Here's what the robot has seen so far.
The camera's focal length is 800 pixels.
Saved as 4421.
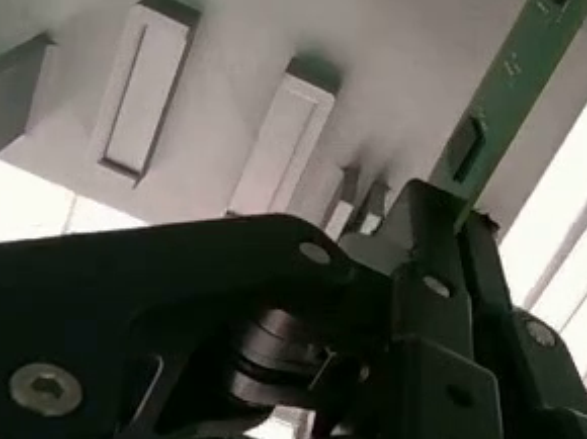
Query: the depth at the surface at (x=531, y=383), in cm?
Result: Somewhere near 10.8 centimetres.
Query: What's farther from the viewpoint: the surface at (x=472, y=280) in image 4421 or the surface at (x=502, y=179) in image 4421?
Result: That's the surface at (x=502, y=179) in image 4421.
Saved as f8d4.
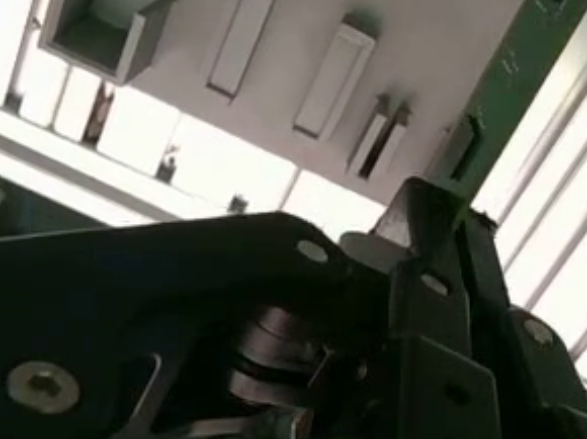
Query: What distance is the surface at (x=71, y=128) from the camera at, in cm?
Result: I'd estimate 41.5 centimetres.
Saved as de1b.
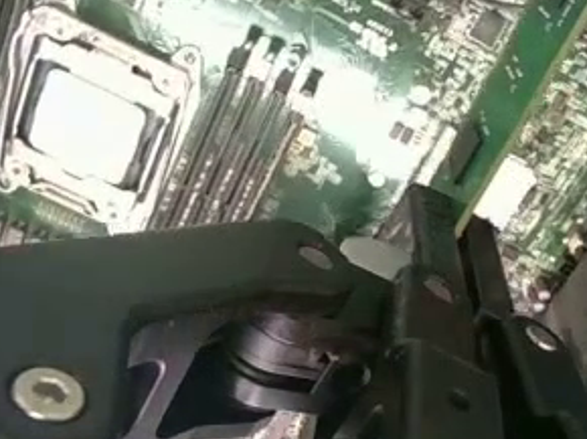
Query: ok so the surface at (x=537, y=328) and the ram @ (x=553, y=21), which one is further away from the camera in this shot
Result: It would be the ram @ (x=553, y=21).
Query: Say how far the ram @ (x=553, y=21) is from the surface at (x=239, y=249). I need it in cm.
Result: 8.1 centimetres or so.
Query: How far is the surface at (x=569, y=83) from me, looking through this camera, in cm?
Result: 32.6 centimetres.
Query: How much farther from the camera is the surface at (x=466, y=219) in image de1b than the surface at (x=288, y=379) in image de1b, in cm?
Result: 4.0 centimetres behind.
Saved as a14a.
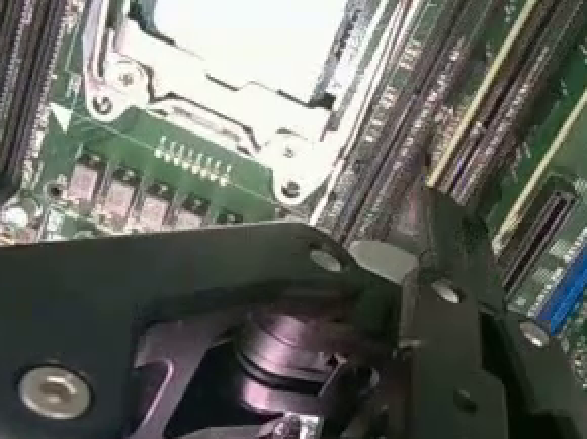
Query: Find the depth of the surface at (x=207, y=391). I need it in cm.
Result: The surface at (x=207, y=391) sits about 10.6 centimetres away.
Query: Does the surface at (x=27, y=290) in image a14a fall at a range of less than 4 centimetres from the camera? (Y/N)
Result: N.
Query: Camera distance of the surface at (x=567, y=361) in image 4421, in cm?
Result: That's 11.8 centimetres.
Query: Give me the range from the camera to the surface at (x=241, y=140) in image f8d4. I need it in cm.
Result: About 40.5 centimetres from the camera.
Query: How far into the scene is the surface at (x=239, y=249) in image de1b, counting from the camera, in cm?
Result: About 10.7 centimetres from the camera.
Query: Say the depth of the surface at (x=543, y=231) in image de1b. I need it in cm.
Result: 35.7 centimetres from the camera.
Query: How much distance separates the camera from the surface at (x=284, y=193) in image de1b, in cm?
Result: That's 36.6 centimetres.
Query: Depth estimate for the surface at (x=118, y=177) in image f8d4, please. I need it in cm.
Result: It's 42.3 centimetres away.
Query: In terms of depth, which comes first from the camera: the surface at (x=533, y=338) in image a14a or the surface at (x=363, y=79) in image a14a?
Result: The surface at (x=533, y=338) in image a14a is closer to the camera.
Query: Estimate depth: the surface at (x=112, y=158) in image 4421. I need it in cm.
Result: Its depth is about 27.0 centimetres.
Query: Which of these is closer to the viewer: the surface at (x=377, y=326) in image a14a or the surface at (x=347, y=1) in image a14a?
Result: Looks like the surface at (x=377, y=326) in image a14a.
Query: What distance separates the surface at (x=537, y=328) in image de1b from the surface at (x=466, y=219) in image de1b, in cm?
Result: Best guess: 3.0 centimetres.
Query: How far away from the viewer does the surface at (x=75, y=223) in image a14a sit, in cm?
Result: 24.7 centimetres or so.
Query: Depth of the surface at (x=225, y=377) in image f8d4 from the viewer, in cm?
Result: Maybe 10.8 centimetres.
